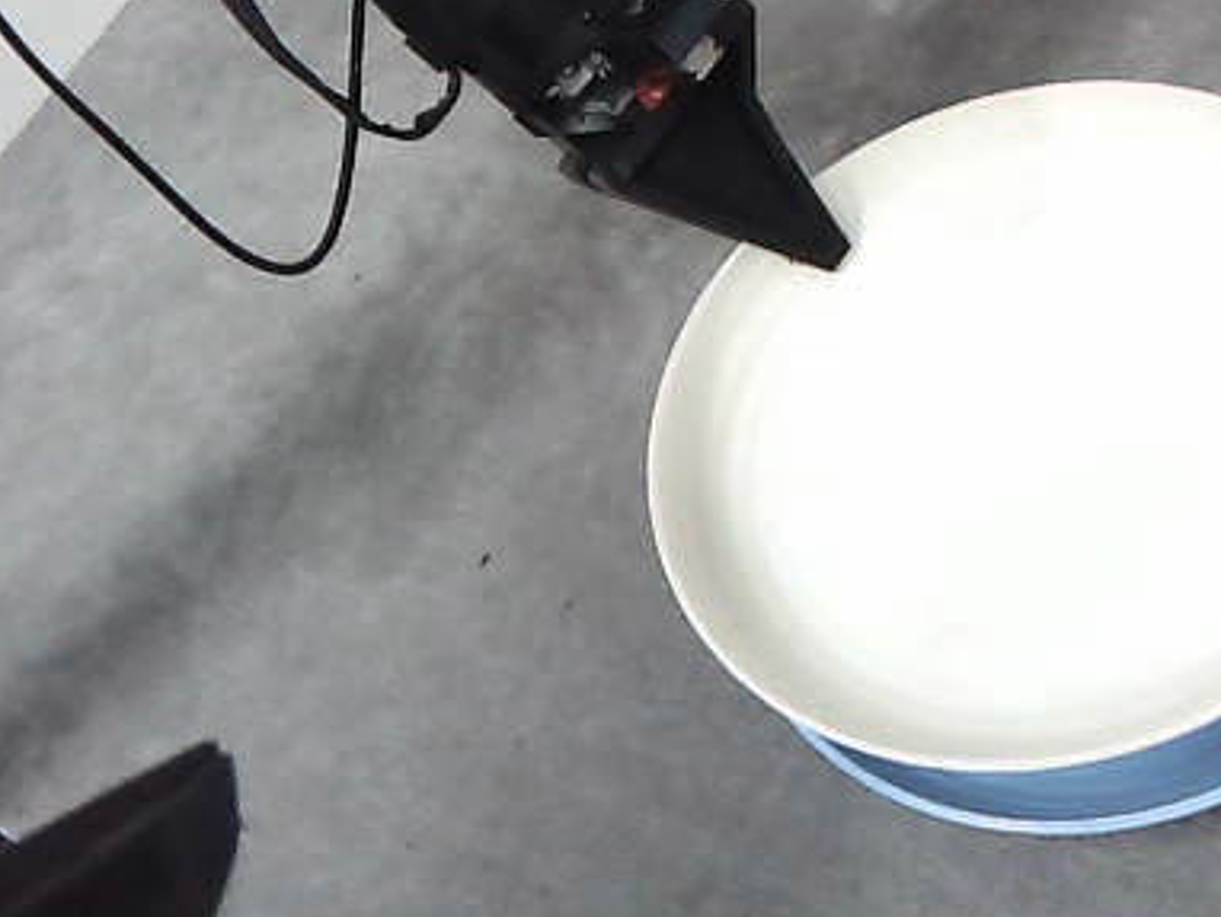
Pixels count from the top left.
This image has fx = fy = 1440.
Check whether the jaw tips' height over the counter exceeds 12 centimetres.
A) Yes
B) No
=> A) Yes
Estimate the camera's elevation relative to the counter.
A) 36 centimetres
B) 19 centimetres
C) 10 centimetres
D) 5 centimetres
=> A) 36 centimetres
